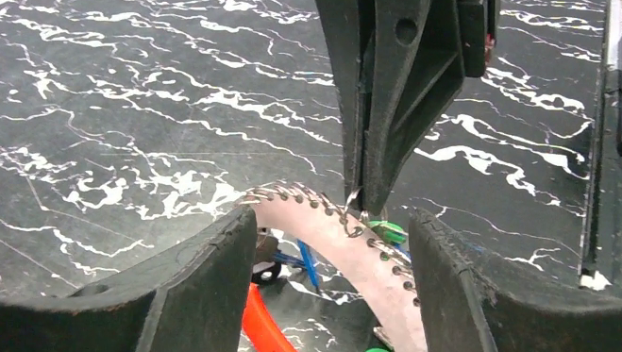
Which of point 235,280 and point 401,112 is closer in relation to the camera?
point 235,280

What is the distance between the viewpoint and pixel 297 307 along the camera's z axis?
243 mm

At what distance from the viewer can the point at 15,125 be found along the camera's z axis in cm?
37.4

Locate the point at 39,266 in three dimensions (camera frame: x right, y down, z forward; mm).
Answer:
(-175, 58, 274)

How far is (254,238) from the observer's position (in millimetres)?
148

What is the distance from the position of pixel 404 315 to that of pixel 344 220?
4.6cm

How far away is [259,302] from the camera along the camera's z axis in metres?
0.223

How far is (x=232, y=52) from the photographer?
0.435 metres

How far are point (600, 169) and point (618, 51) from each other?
0.620ft

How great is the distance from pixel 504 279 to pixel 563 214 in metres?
0.241

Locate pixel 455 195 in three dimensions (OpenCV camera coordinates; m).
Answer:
(0.105, 0.014, 0.291)

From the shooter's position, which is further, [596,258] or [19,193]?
[19,193]

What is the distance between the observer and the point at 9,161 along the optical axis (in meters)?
0.342

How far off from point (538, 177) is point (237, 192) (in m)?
0.226

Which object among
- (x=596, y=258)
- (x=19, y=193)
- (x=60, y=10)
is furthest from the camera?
(x=60, y=10)

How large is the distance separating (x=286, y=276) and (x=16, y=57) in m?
0.406

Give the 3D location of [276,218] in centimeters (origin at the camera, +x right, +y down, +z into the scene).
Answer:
(-1.6, 2.0, 19.7)

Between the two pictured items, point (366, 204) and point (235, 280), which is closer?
point (235, 280)

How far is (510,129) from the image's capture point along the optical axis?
1.093ft

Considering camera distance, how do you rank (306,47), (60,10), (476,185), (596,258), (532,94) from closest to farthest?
1. (596,258)
2. (476,185)
3. (532,94)
4. (306,47)
5. (60,10)

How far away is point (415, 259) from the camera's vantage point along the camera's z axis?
134 mm

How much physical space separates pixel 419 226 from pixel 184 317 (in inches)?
2.93

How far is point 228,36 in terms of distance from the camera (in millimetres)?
459
